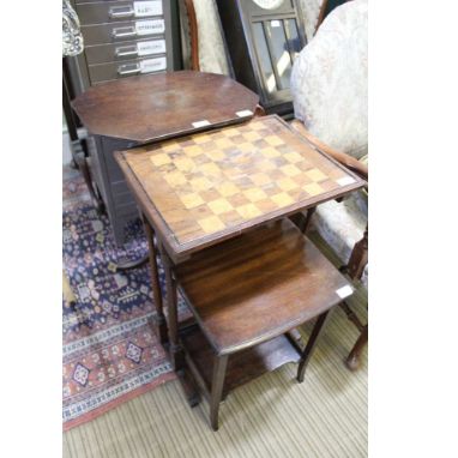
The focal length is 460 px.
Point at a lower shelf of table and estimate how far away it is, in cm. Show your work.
Location: (236, 361)
Edges: (187, 361), (299, 359)
Apparent size = sqrt((299 - 187)^2 + (361 - 359)^2) = 112 px
True size ≈ 34.9 cm
Distance = focal length * true size / apparent size = 460 * 34.9 / 112 = 143.3 cm
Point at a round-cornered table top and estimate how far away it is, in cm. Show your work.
Location: (163, 104)
Edges: (77, 112), (257, 97)
Apparent size = sqrt((257 - 77)^2 + (112 - 97)^2) = 181 px
True size ≈ 50.7 cm
Distance = focal length * true size / apparent size = 460 * 50.7 / 181 = 128.9 cm
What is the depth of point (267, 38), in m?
1.822
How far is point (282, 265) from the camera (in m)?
1.239
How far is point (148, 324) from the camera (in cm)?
162.7
